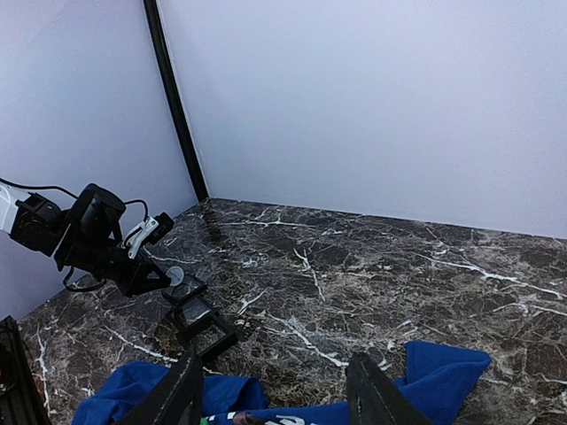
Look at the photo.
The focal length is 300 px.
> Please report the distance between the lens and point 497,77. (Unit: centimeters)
38 cm.
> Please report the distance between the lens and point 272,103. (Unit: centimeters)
69 cm.
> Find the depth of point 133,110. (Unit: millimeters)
780 mm.
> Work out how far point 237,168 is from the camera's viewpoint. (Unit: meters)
0.86 m.
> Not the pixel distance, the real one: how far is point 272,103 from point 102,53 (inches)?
20 in.
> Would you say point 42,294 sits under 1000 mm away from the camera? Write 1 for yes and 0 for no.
1
